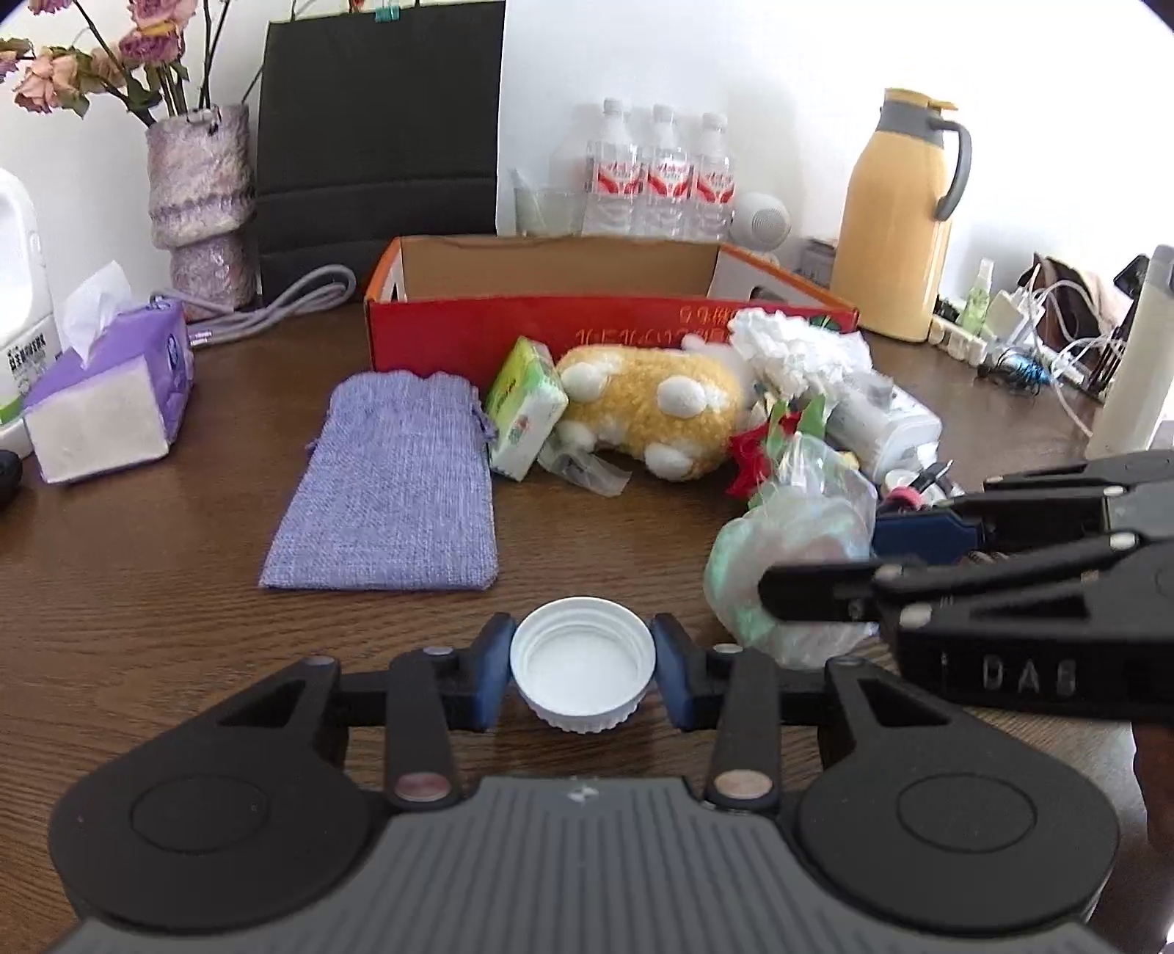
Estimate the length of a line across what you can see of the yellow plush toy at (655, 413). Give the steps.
True size ≈ 6.4 cm
Edge pixels: (655, 348), (655, 476)
Size in the image = 476 − 348 = 128 px
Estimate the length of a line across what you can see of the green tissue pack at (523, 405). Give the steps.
True size ≈ 6.2 cm
Edge pixels: (491, 467), (550, 356)
Size in the image = √((550 − 491)² + (467 − 356)²) = 126 px
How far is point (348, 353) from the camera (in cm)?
38.4
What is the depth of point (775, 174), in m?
0.627
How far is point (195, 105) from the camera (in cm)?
34.5
